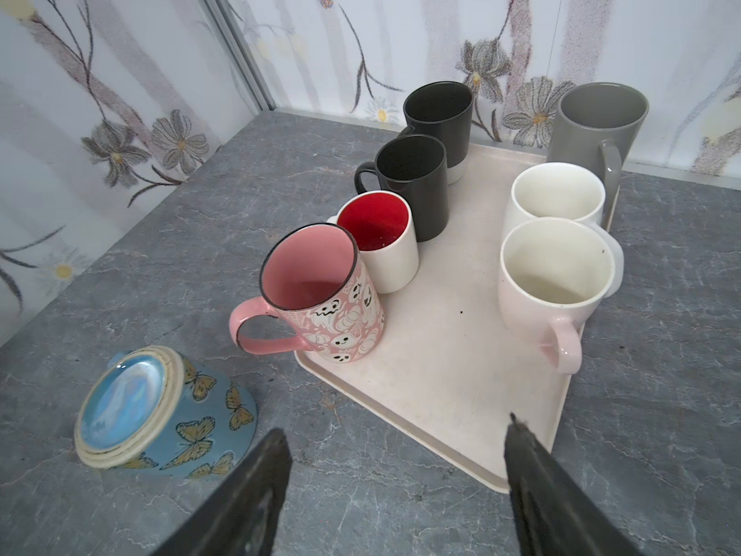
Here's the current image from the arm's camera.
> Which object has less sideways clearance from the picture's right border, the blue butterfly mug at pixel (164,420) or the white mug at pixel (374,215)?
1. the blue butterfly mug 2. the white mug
2.
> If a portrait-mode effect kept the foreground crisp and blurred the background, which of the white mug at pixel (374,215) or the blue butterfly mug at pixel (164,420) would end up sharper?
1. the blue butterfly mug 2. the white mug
1.
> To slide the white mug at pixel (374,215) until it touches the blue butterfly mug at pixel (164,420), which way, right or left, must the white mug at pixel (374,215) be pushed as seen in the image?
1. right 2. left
2.
